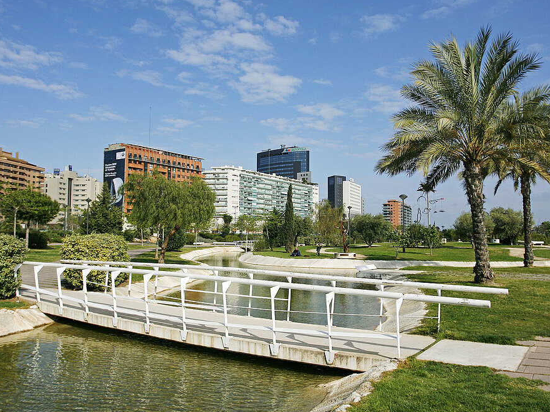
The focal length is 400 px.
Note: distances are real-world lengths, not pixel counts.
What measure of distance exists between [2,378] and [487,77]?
1807 cm

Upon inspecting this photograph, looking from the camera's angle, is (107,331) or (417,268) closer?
(107,331)

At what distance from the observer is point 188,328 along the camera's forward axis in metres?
9.76

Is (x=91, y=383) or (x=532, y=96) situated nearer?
(x=91, y=383)

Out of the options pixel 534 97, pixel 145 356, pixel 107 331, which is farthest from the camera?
pixel 534 97

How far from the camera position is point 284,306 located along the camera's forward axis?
1628cm

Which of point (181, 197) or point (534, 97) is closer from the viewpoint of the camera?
point (534, 97)

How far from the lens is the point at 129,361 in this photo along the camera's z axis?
886cm

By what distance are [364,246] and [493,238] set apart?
20.6 m

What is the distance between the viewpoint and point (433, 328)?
892 centimetres

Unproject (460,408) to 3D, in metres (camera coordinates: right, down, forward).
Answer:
(2.17, 2.38, 4.58)

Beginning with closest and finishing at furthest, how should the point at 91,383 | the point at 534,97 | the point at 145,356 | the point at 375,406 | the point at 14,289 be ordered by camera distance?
the point at 375,406, the point at 91,383, the point at 145,356, the point at 14,289, the point at 534,97

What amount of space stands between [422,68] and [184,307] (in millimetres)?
13882

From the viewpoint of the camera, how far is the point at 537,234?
7132 cm

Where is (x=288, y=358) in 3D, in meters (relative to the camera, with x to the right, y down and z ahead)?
(0.26, 2.94, 7.67)

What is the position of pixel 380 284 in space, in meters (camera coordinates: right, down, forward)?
(2.48, 1.86, 9.30)

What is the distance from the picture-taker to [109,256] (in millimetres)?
17269

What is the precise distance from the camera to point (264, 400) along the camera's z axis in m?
6.65

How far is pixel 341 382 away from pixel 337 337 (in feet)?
5.93

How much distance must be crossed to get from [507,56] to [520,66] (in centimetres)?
66

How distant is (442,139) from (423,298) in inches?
458

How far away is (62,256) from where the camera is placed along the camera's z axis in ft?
57.7

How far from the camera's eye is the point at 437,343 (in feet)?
25.1
